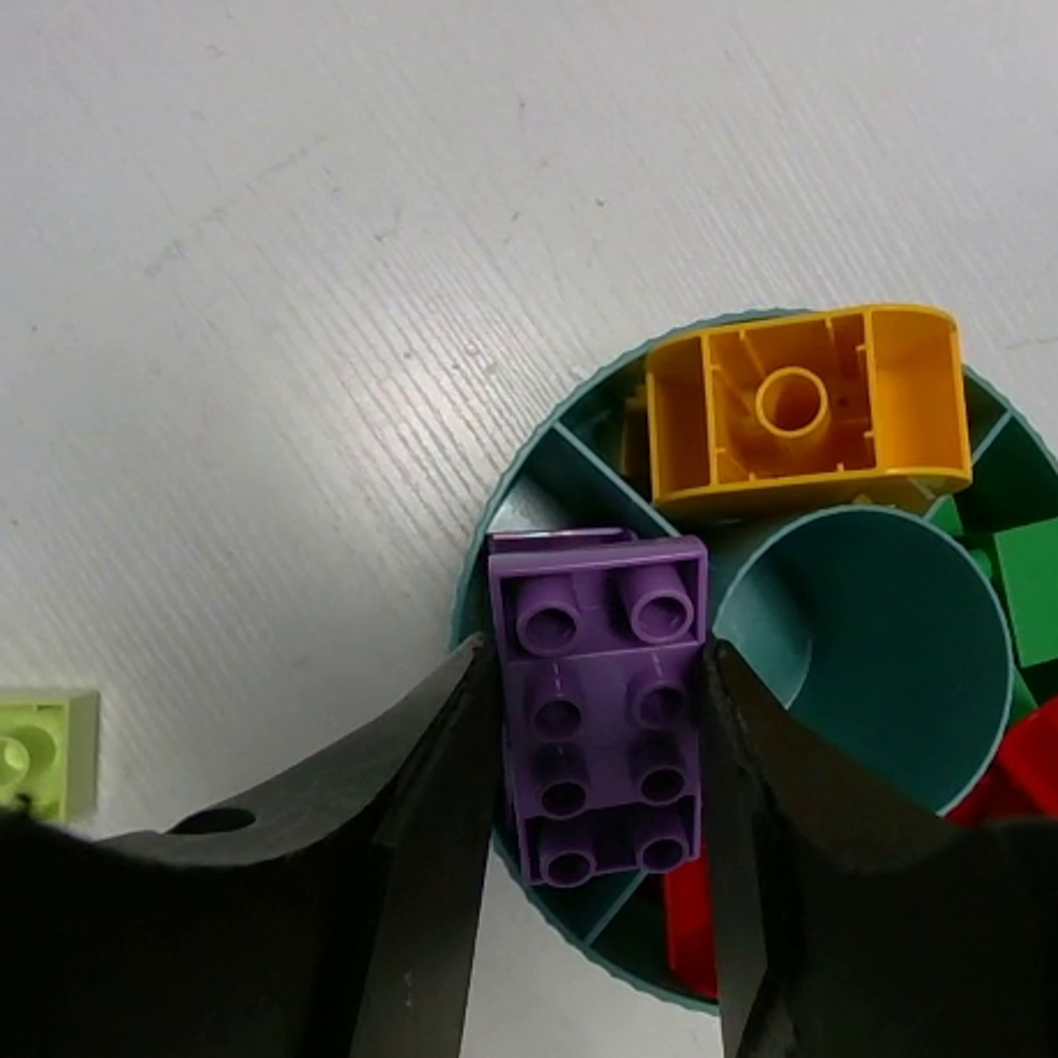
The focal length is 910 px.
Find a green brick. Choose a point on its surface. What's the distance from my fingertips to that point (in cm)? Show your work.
Where the fingertips would meet: at (603, 658), depth ~ 14.9 cm
Green brick: at (1033, 554), depth ~ 20.5 cm
Forward = object depth - fingertip depth = 20.5 - 14.9 = 5.6 cm
Right of the fingertips ~ 9.6 cm
Down from the fingertips ~ -1.7 cm
Straight-line distance = sqrt(forward**2 + right**2 + down**2) = sqrt(5.6**2 + 9.6**2 + (-1.7)**2) = 11.2 cm
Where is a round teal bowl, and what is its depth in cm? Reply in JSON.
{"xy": [817, 630], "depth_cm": 25.8}
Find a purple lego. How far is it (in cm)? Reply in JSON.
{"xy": [598, 607], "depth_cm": 13.8}
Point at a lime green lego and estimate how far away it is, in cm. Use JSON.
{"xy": [24, 745], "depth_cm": 22.1}
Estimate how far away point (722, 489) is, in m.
0.166
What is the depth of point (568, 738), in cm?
13.7
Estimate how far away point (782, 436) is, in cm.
16.6
